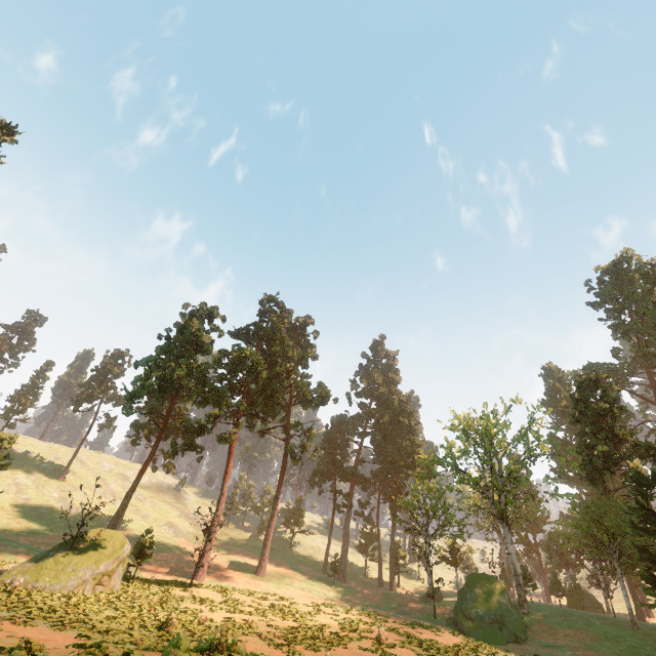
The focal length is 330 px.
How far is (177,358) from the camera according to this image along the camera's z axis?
128ft

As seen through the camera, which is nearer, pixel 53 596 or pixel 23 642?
pixel 23 642

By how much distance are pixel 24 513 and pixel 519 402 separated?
65.2 m

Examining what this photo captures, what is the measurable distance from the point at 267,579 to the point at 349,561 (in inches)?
1139

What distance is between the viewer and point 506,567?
2149 inches

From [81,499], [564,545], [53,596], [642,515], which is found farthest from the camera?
[81,499]

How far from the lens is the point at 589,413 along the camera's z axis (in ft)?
123

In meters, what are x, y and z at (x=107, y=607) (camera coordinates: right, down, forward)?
(-12.32, 15.58, 18.30)

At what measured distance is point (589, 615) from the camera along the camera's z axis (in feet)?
106

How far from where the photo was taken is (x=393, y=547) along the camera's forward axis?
1959 inches

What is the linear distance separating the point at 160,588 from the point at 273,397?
22.0 metres

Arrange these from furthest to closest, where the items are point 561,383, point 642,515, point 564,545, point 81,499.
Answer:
point 561,383 → point 81,499 → point 564,545 → point 642,515

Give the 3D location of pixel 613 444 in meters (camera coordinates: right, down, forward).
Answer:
(29.75, 12.13, 34.19)

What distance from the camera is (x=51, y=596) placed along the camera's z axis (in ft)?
59.9

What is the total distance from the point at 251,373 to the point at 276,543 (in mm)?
37646

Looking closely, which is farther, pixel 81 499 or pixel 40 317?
pixel 40 317

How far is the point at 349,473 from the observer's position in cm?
5575

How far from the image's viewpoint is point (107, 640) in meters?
13.7

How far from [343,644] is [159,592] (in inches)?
532

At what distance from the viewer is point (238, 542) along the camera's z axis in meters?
55.5

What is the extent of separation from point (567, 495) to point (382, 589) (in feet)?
94.7

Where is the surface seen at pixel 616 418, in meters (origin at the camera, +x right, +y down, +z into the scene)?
(32.25, 10.14, 36.66)
